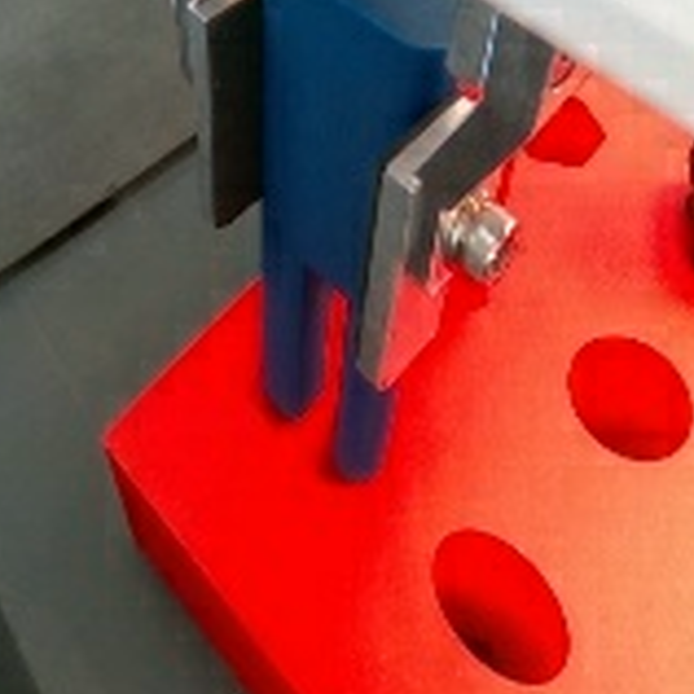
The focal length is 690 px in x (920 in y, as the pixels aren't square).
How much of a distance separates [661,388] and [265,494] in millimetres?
127

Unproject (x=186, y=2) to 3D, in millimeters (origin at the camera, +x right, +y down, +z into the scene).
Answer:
(-30, -49, 130)

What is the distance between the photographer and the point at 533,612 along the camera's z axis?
0.632ft

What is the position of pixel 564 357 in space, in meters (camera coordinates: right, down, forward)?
(0.067, 0.003, 0.222)

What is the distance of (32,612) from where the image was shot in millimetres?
222

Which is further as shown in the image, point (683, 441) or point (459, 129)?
point (683, 441)

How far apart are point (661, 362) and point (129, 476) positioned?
16.5cm

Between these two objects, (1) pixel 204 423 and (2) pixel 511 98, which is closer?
(2) pixel 511 98

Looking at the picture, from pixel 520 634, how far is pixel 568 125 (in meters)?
0.162

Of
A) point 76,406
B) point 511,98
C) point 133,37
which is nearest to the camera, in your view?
point 511,98

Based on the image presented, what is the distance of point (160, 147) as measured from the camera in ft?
1.076

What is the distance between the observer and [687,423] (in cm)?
21.5

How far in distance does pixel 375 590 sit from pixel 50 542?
0.127 m

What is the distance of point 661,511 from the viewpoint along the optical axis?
0.646 ft

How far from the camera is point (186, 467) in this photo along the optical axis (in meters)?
0.196

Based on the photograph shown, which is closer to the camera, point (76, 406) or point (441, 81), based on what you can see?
point (441, 81)

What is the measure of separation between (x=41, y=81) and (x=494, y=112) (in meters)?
0.255

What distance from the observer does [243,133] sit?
146mm

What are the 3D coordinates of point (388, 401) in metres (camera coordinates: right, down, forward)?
(0.010, 0.011, 0.175)

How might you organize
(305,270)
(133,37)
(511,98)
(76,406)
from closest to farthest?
(511,98) → (305,270) → (76,406) → (133,37)

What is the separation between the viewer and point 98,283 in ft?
0.974

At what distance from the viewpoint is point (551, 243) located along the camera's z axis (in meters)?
0.245

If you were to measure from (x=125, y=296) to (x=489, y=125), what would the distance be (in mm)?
219
